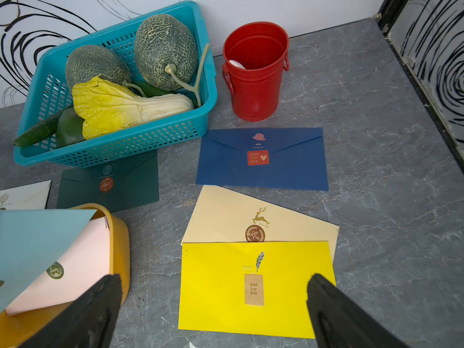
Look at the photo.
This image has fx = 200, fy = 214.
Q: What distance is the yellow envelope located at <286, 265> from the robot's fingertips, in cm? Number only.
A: 23
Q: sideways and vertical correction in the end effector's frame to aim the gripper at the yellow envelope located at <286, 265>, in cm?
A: right: 11; down: 15
